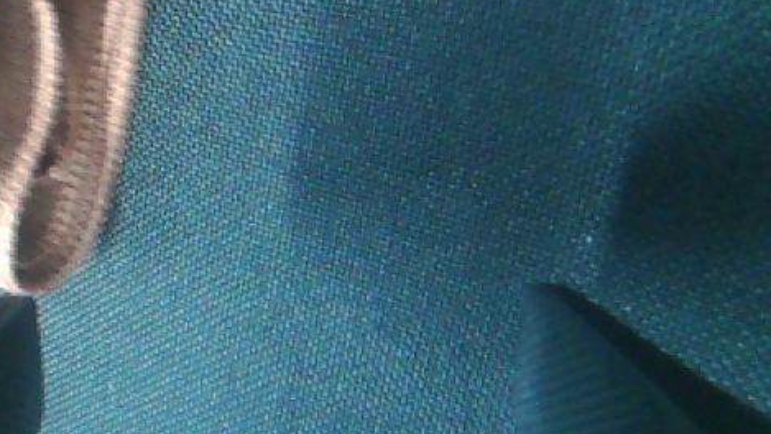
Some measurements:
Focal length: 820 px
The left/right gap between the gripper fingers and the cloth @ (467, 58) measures 3 cm right.
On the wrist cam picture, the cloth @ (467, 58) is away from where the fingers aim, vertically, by 3 cm up.
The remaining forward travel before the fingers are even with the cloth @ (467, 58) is 4 cm.
